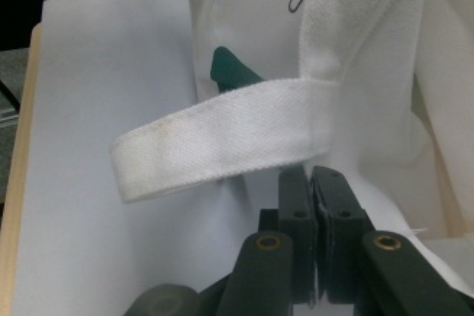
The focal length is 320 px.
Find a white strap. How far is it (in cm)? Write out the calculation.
Pixel: (258, 128)
Endpoints: (218, 97), (237, 175)
Span in the image = √((237 − 218)² + (175 − 97)²) = 80 px
True span ≈ 2.1 cm
Distance = focal length × true span / span in the image = 320 × 2.1 / 80 = 8.4 cm
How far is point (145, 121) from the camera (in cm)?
26.1
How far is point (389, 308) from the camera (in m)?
0.06
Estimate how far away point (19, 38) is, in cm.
113.4
